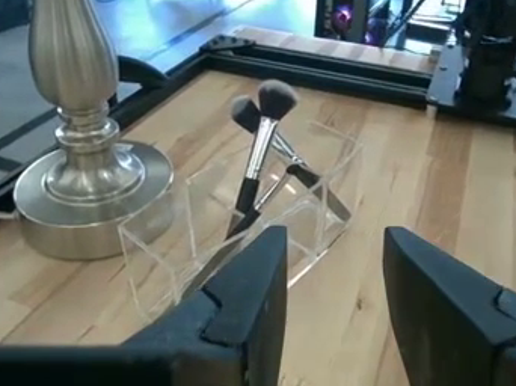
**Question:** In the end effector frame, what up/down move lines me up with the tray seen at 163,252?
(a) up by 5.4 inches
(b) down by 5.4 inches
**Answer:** b

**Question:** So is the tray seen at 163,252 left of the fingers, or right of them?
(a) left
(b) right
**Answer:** a

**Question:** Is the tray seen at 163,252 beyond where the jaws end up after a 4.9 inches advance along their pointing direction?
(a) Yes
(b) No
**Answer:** a

